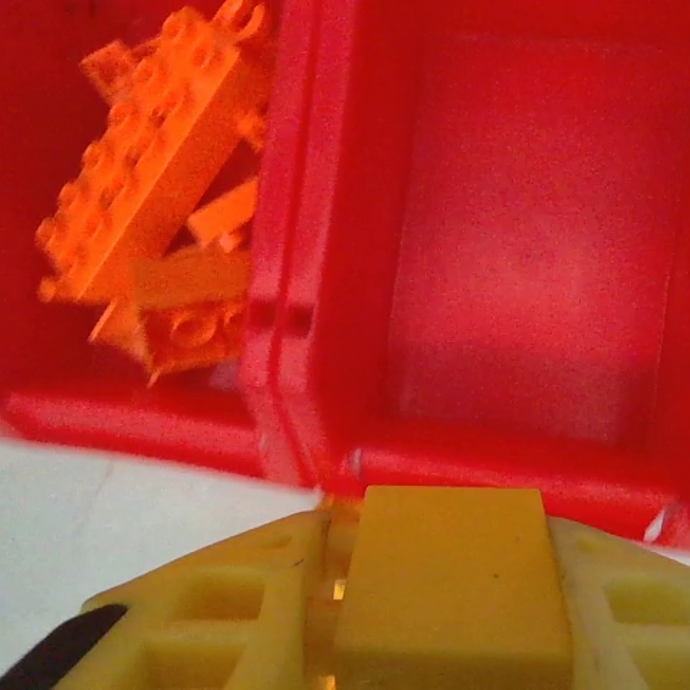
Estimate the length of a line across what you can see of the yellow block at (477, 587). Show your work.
True size: about 2.5 cm
Edges: (347, 587), (559, 587)
Size in the image = 559 - 347 = 212 px
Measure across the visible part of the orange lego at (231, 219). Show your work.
True size: about 1.4 cm
Edges: (218, 197), (244, 239)
Size in the image = sqrt((244 - 218)^2 + (239 - 197)^2) = 49 px
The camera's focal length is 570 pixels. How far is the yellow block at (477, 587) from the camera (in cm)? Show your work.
Distance = focal length * true size / size in the image = 570 * 2.5 / 212 = 6.7 cm
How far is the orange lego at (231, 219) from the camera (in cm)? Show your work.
Distance = focal length * true size / size in the image = 570 * 1.4 / 49 = 16.3 cm
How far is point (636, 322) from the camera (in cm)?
19.8
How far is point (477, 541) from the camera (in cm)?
7.1
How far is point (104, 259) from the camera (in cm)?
18.4
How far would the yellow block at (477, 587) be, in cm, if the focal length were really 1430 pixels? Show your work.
Distance = focal length * true size / size in the image = 1430 * 2.5 / 212 = 16.9 cm
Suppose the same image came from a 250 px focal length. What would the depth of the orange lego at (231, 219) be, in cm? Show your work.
Distance = focal length * true size / size in the image = 250 * 1.4 / 49 = 7.1 cm
